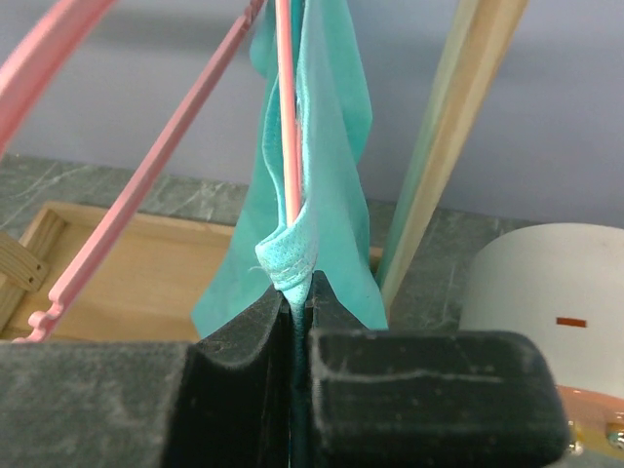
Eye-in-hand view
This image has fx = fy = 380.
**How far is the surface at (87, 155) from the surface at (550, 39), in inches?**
About 29.3 inches.

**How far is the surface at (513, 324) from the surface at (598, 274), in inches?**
About 3.4 inches.

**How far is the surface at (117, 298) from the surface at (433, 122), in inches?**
About 22.0 inches.

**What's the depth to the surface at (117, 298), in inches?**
The depth is 23.0 inches.

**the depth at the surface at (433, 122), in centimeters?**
Around 19.8 centimeters.

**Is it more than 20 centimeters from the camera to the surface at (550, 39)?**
Yep

